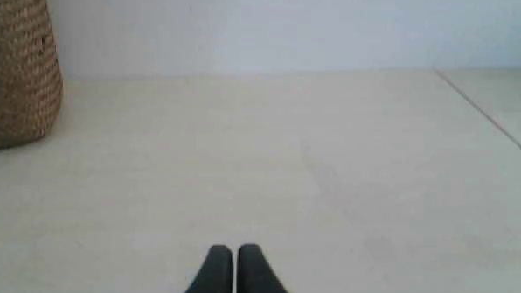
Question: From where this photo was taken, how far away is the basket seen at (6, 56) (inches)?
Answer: 17.9 inches

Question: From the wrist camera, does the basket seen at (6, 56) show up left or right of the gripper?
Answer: left

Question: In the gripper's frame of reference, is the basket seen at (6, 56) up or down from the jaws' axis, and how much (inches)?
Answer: up by 0.5 inches

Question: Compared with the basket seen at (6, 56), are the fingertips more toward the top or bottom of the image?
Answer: bottom

